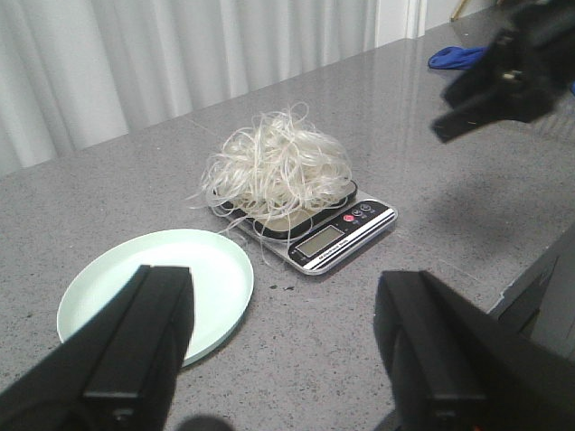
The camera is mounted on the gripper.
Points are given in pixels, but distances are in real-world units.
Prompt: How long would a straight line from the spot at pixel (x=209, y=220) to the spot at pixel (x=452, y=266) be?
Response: about 28.6 centimeters

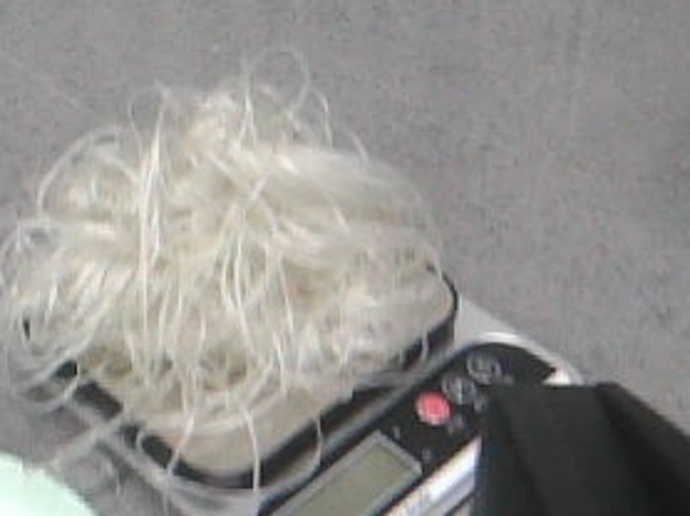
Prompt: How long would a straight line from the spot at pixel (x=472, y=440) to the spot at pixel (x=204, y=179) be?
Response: about 13.4 centimeters

